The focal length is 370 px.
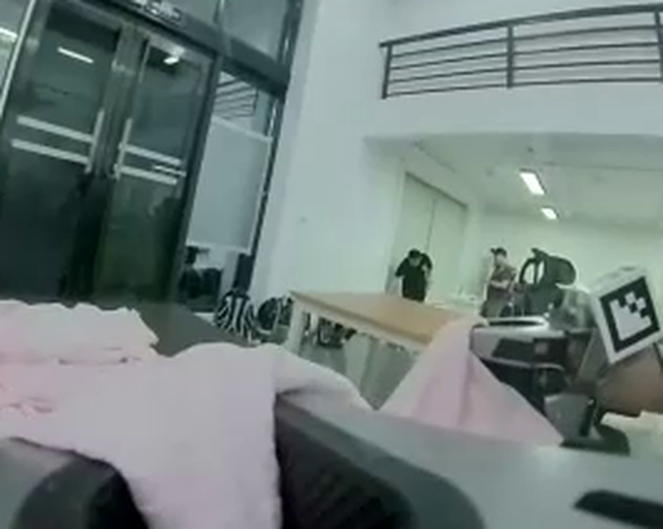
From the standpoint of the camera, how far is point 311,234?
400.1 centimetres

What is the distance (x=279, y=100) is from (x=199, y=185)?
1.316 m

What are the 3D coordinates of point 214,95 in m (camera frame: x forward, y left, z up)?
(2.990, 0.989, 1.498)

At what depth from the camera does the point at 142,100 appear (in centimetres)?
251.1

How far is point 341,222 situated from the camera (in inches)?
172.38

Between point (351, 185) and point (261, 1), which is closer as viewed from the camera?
point (261, 1)

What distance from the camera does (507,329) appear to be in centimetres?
36.2

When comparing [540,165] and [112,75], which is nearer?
[112,75]

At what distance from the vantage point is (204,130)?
2987 millimetres

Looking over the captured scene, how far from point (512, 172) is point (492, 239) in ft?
8.489

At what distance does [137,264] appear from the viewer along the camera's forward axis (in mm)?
2819

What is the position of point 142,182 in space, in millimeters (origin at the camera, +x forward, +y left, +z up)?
(2688, 1492, 639)

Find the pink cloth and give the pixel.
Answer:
(224, 497)

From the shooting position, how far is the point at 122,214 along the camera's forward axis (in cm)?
261.7

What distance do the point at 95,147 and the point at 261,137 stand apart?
172.9 cm

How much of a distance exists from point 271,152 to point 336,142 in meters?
0.761

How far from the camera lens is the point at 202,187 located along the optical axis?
318.7 centimetres

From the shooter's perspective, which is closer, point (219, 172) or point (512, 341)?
point (512, 341)
